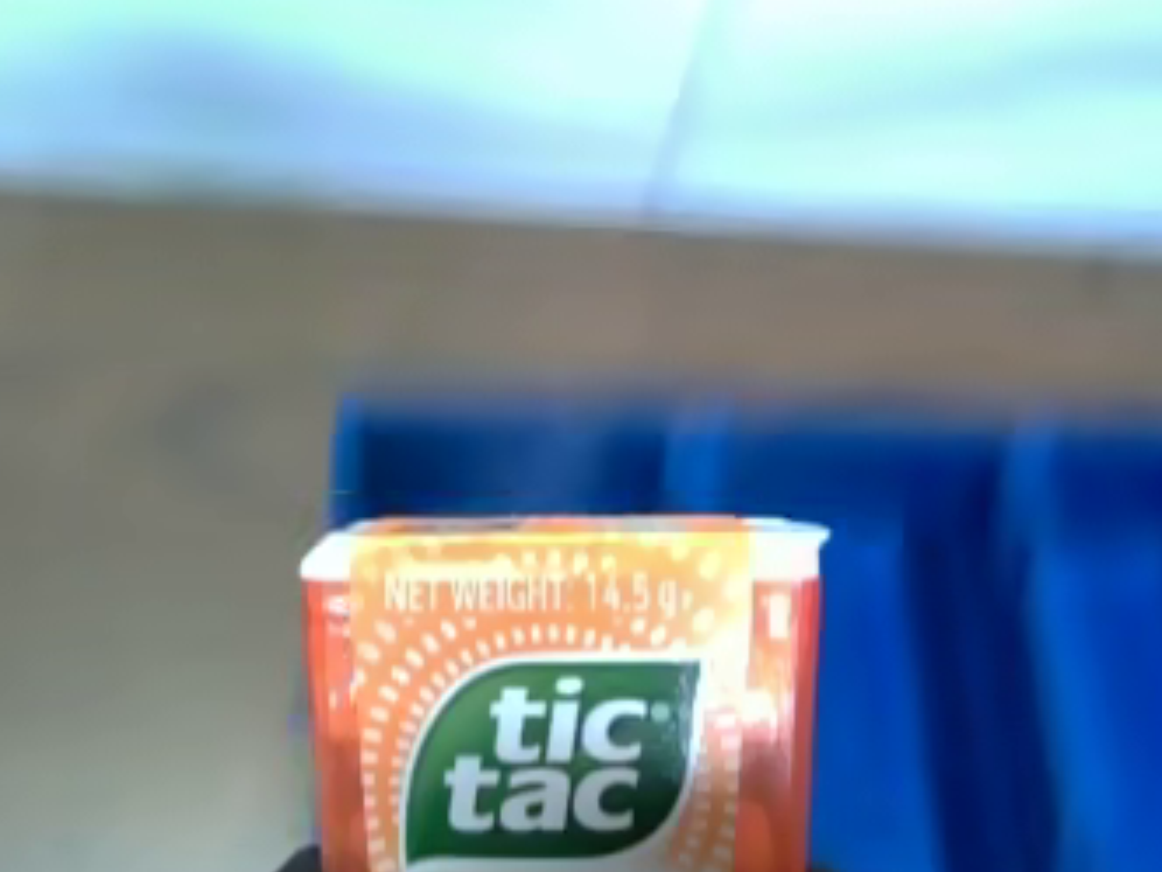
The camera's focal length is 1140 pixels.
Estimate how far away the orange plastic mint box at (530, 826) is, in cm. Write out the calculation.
Physical size ~ 3.4 cm
Edge pixels: (323, 826), (806, 826)
Apparent size = 806 - 323 = 483 px
Distance from the camera = focal length * physical size / apparent size = 1140 * 3.4 / 483 = 8.0 cm
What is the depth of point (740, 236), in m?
0.436
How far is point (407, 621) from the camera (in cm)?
7.7
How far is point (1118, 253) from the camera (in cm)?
45.2
